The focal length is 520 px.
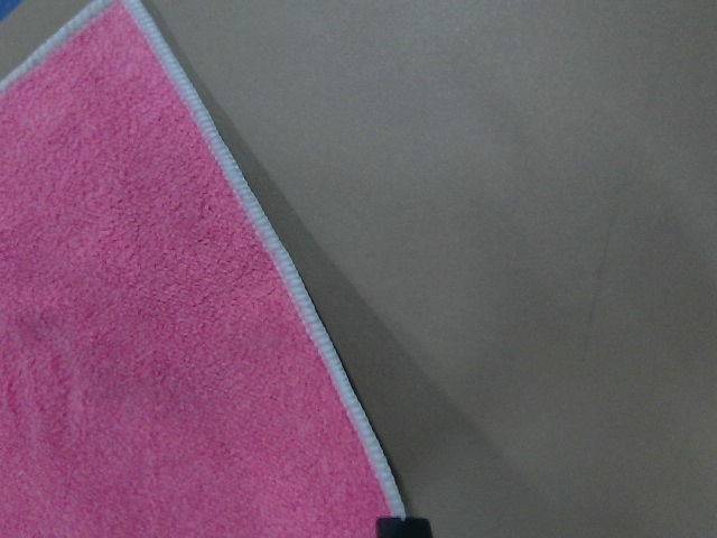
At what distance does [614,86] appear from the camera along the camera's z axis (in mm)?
170

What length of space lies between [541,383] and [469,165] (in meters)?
0.078

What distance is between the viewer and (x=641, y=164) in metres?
0.168

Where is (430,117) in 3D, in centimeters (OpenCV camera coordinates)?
(2.5, -5.3, 18.3)

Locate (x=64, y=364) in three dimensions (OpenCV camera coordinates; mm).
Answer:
(-119, 39, 208)

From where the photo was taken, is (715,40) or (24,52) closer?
(715,40)

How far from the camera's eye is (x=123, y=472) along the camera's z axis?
202 millimetres

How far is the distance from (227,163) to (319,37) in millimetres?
58

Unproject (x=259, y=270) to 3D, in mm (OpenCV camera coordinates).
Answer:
(-37, 1, 192)

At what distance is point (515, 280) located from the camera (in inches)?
6.92

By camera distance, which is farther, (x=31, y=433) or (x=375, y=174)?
(x=31, y=433)

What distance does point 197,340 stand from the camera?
0.644 ft

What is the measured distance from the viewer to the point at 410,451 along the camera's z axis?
0.182 m

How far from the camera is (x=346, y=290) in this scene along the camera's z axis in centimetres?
18.9

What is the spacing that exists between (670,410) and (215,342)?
158mm

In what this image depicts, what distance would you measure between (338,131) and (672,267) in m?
0.121

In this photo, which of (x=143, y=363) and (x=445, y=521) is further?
(x=143, y=363)

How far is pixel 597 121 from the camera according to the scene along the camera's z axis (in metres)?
0.171

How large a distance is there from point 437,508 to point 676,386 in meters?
0.089

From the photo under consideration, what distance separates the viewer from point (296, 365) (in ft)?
0.619

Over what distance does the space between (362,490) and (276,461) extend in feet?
0.109
